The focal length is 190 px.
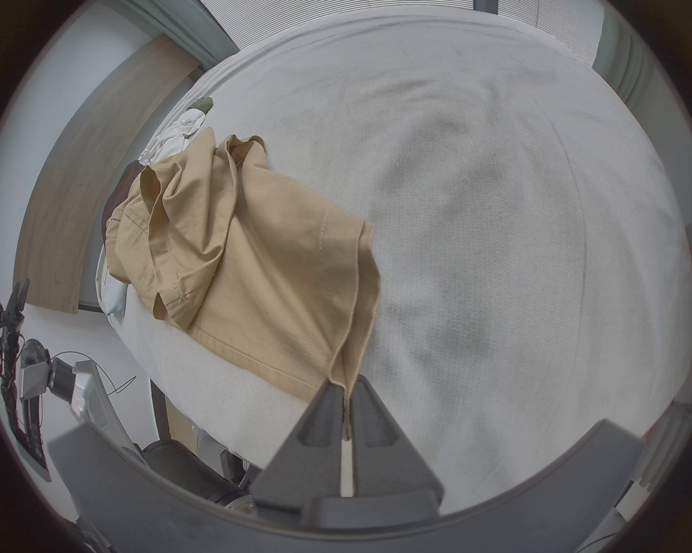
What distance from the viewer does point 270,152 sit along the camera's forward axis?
0.18 m

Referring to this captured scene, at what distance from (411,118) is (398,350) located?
19.0 cm

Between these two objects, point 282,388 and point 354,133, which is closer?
point 282,388

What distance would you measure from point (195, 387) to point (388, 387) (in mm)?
201

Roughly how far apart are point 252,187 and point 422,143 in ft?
0.47

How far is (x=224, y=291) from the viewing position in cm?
15.3

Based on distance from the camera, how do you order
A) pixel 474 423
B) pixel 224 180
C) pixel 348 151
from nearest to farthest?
1. pixel 474 423
2. pixel 348 151
3. pixel 224 180

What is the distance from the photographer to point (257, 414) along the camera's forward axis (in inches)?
4.88

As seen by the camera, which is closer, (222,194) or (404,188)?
(404,188)

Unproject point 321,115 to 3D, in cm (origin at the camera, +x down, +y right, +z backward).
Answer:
(-17.7, -2.6, -16.4)

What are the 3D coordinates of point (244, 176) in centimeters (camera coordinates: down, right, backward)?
(-9.2, -9.2, -14.6)

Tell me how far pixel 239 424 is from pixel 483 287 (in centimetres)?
22.1

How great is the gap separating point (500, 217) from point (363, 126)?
0.14 m

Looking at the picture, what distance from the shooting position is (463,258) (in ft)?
0.34

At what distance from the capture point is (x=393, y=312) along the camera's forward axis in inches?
4.38

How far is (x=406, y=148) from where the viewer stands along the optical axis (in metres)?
0.13

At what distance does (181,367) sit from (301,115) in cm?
32.5

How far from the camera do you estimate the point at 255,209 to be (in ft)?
0.43

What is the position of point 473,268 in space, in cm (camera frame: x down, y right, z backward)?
(-0.6, 7.7, -10.0)

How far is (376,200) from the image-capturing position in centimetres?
12.6

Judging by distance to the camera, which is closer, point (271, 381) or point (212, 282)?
point (271, 381)

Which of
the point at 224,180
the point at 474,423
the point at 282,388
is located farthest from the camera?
the point at 224,180

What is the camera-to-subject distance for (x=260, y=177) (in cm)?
13.6
